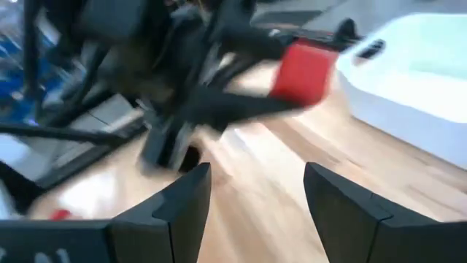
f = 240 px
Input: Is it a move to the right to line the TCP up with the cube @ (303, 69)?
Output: Yes.
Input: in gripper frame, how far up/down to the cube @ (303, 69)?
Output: Move the gripper 4.0 cm up.
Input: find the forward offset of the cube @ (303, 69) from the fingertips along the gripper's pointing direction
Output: Looks like 6.5 cm.
